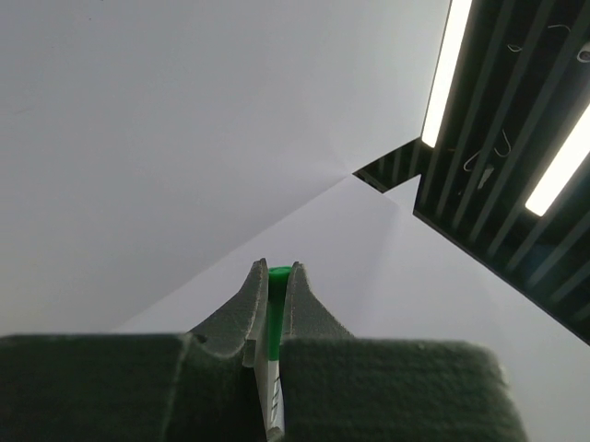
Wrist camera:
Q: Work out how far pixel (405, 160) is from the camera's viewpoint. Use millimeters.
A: About 2522 millimeters from the camera.
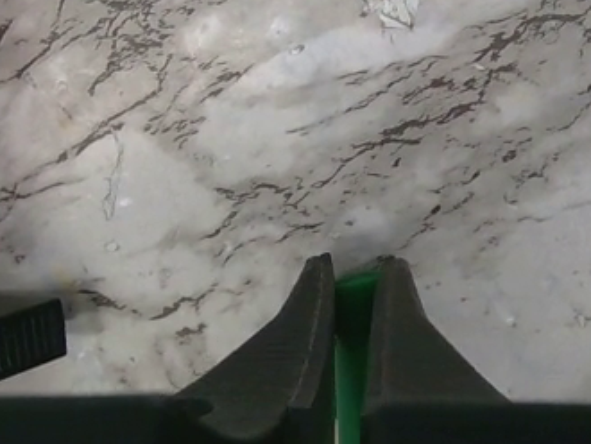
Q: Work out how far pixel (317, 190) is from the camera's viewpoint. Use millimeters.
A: About 151 millimeters from the camera.
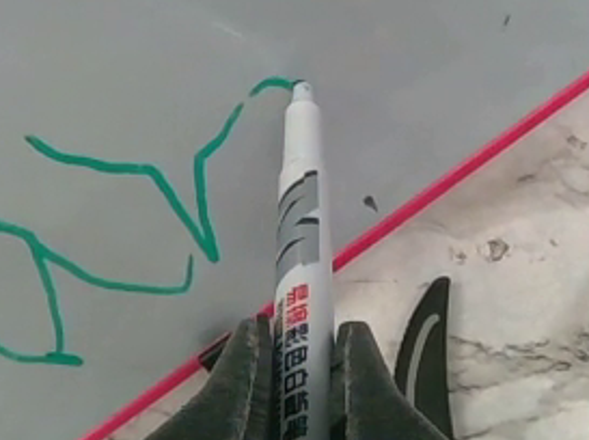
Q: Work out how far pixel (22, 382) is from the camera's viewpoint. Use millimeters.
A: About 223 millimeters from the camera.
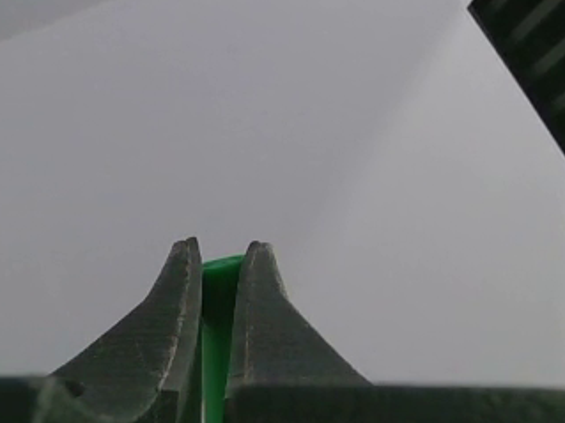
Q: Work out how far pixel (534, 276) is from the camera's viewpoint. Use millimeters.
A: About 792 millimeters from the camera.
